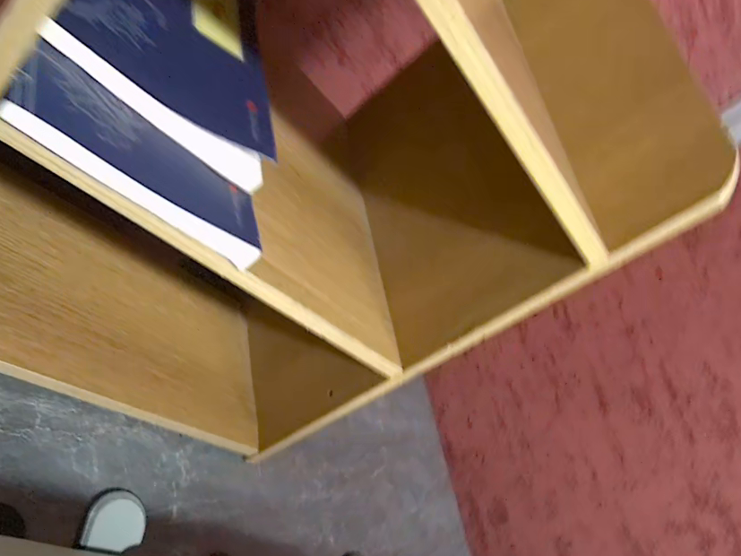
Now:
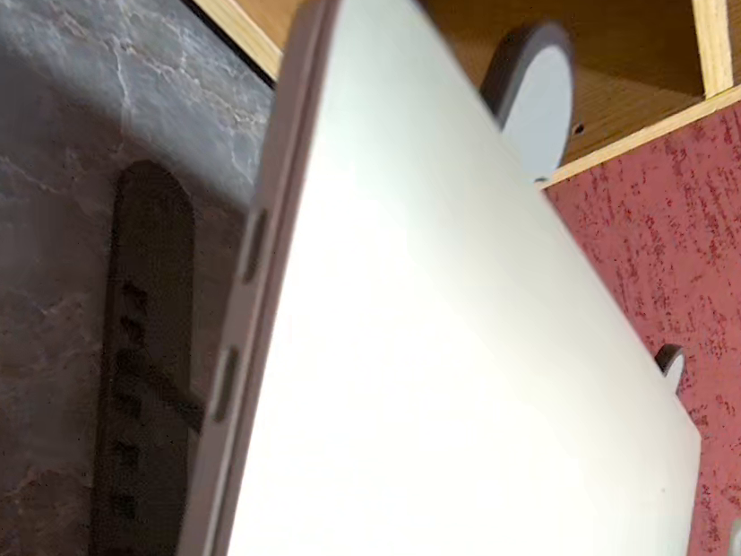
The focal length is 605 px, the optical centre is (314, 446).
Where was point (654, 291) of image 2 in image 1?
[520, 440]
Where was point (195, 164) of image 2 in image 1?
[42, 482]
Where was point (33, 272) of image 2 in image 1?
out of view
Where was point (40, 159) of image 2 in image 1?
out of view
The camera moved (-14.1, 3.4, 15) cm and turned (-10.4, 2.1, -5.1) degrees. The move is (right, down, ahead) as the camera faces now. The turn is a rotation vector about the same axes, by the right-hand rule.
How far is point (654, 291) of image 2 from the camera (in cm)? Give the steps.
Match in image 1: (520, 440)
Lens distortion: small, but non-square pixels can throw off triangulation
Estimated depth ≈ 75.2 cm
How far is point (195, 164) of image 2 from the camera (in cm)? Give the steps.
Match in image 1: (42, 482)
Lens distortion: small, but non-square pixels can throw off triangulation
Estimated depth ≈ 22.4 cm
